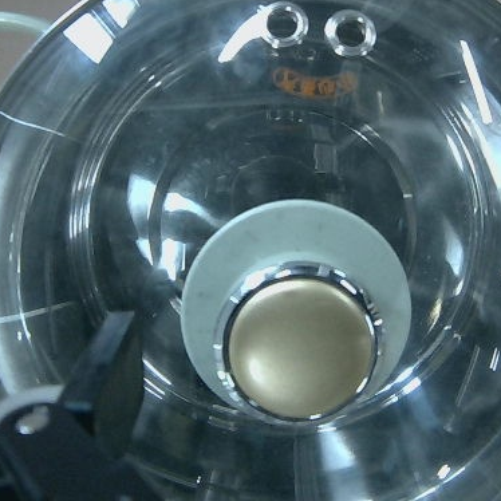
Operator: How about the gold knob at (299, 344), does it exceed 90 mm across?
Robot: no
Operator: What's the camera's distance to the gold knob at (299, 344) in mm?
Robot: 147 mm
